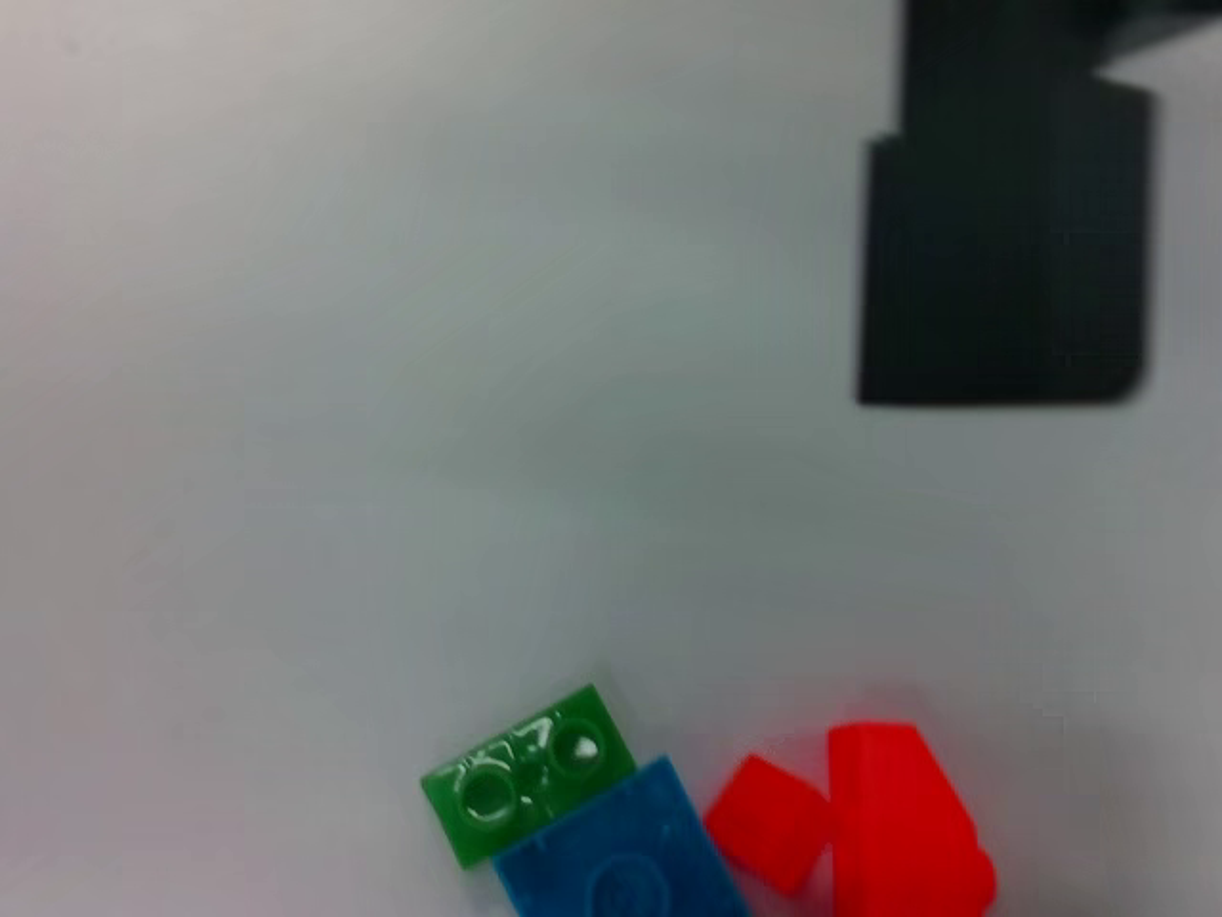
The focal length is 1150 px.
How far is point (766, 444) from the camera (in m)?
0.21
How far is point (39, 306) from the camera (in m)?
0.20
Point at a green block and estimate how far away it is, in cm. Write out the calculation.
Position in the image: (526, 791)
Edges: (442, 826), (616, 727)
Apparent size = sqrt((616 - 442)^2 + (826 - 727)^2) = 200 px
Real size ≈ 3.2 cm
Distance from the camera = focal length * real size / apparent size = 1150 * 3.2 / 200 = 18.4 cm
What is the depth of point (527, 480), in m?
0.21
